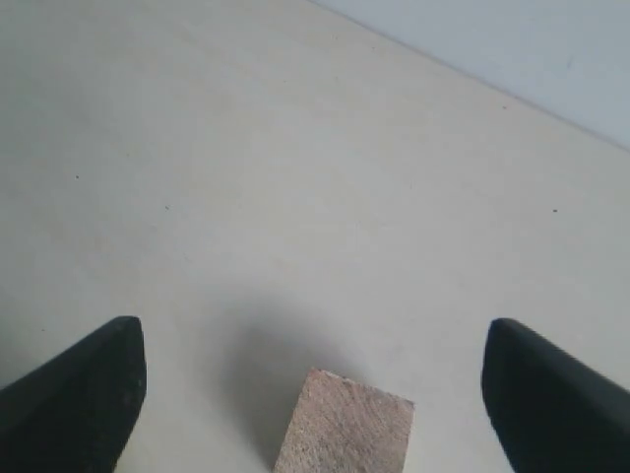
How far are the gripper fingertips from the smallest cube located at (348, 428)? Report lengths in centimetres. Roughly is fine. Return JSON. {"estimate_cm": 10}
